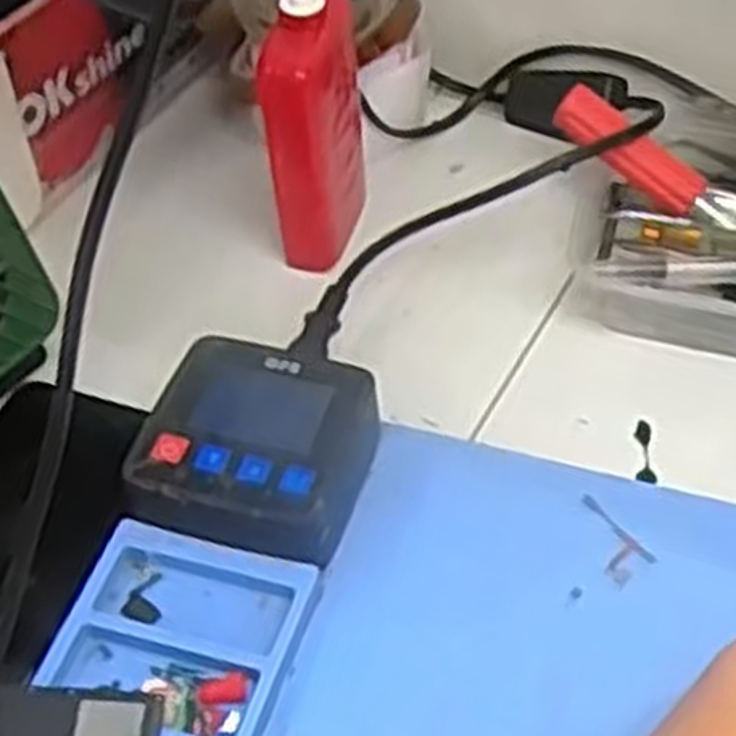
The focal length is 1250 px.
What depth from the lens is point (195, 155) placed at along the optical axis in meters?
0.580

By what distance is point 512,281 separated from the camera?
19.96 inches

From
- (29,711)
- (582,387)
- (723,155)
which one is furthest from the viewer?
(723,155)

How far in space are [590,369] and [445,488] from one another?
0.088 meters

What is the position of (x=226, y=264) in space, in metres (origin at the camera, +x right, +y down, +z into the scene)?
(-0.063, -0.046, 0.562)

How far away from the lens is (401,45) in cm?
54.3

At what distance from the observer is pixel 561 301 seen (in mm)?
499

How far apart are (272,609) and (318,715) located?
0.126 ft

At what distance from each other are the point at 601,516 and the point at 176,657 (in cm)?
14.9

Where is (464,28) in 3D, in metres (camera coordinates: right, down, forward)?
(0.046, -0.160, 0.585)

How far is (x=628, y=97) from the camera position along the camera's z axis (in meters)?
0.545

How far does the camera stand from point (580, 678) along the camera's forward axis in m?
0.385

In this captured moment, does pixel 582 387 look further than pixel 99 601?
Yes

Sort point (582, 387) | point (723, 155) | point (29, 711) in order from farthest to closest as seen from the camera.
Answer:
point (723, 155), point (582, 387), point (29, 711)

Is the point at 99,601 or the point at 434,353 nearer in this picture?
the point at 99,601

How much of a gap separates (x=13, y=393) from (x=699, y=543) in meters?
0.258

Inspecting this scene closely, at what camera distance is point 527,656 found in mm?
389

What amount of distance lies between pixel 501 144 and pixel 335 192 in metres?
0.106

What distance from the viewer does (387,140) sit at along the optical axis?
0.567 meters

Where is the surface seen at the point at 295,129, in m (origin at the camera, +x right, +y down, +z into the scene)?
(-0.027, -0.089, 0.472)

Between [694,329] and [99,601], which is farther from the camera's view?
[694,329]

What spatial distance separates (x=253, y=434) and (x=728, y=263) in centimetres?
20.2

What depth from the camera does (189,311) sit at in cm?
54.2
